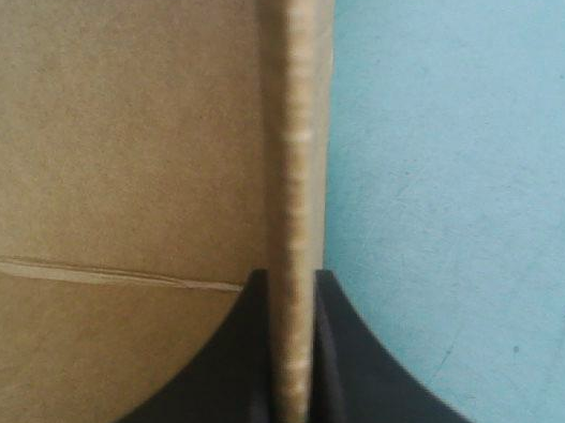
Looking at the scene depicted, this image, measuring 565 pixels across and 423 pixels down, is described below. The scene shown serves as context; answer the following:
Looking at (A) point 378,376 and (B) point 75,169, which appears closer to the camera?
(A) point 378,376

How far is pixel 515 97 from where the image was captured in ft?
1.104

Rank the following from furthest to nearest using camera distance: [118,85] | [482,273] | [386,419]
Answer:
[482,273], [118,85], [386,419]

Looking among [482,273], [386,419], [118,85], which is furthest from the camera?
[482,273]

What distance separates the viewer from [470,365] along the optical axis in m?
0.315

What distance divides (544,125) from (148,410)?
0.329 m

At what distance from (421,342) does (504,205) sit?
0.098 m

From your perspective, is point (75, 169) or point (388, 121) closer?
point (75, 169)

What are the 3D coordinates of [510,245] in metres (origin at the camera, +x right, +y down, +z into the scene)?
(0.138, 0.020, 0.323)

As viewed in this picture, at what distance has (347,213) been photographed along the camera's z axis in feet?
1.101

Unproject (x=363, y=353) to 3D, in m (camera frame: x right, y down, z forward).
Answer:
(0.013, 0.023, 0.087)

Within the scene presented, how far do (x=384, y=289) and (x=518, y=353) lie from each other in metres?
0.082

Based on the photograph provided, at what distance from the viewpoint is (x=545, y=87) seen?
1.101 ft

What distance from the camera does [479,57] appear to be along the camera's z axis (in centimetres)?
34.3

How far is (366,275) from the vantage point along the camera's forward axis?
0.328 m

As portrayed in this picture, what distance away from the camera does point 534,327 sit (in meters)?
0.315

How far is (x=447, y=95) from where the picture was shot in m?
0.341

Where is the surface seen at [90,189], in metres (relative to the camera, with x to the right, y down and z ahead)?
(-0.076, -0.009, 0.212)

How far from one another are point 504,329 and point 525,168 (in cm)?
9.8

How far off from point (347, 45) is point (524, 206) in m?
0.153

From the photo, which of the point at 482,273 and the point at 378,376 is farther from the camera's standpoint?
the point at 482,273

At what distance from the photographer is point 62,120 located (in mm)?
201

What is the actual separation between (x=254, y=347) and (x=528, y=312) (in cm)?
27.5
